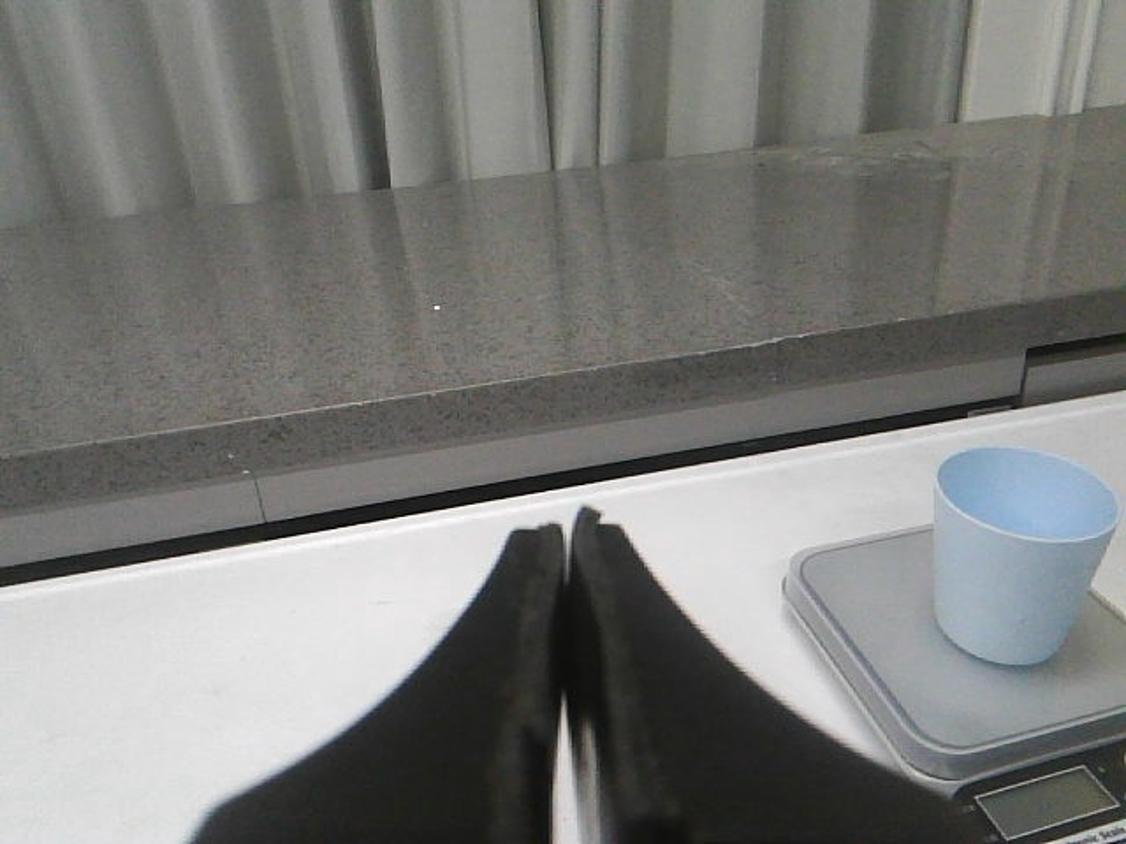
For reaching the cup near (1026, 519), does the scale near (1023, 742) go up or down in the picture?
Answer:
up
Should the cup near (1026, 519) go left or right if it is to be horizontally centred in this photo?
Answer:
left
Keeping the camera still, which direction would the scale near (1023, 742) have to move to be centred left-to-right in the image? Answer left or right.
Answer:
left
